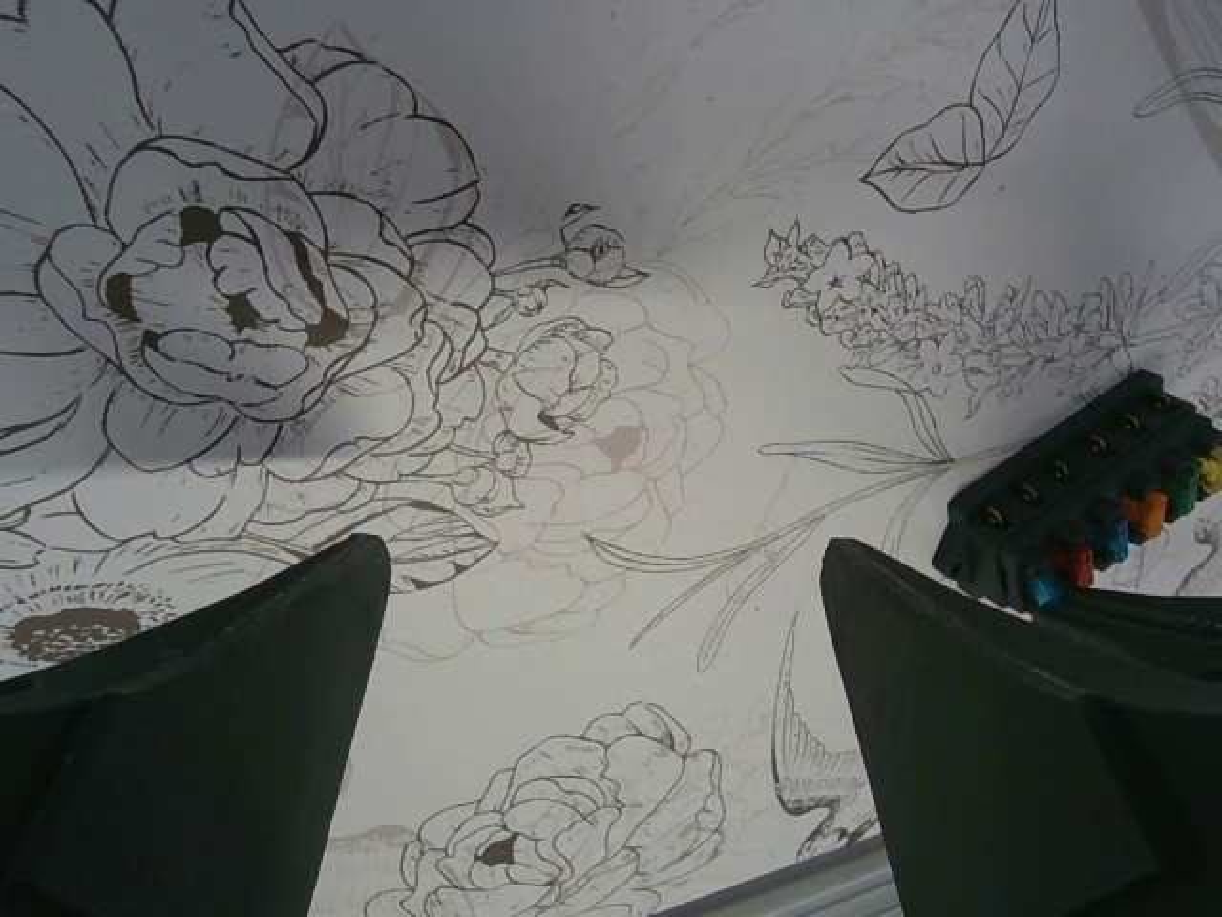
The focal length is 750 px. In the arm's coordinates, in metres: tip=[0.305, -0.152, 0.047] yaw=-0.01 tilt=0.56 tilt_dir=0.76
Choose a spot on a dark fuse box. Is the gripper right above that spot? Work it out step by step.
Dark fuse box: pixel (1093, 488)
Going straight down, the gripper lands at: (515, 457)
Offset right in the image: about 0.196 m
Offset up in the image: about -0.043 m
Image right, in the arm's axes = (cos(yaw), sin(yaw)) = (cos(-0.01), sin(-0.01)) = (1.000, -0.010)
Image up, in the arm's axes = (-sin(yaw), cos(yaw)) = (0.010, 1.000)
Move = offset right * image right + offset up * image up = 0.196 * (1.000, -0.010) + (-0.043) * (0.010, 1.000) = (0.196, -0.045) m
Target = tip + move = (0.305, -0.152) + (0.196, -0.045) = (0.501, -0.197) m
Length of the move = sqrt(0.196^2 + (-0.045)^2) = 0.201 m
Lined up (within 0.02 m)? 0.201 >= 0.02, so no
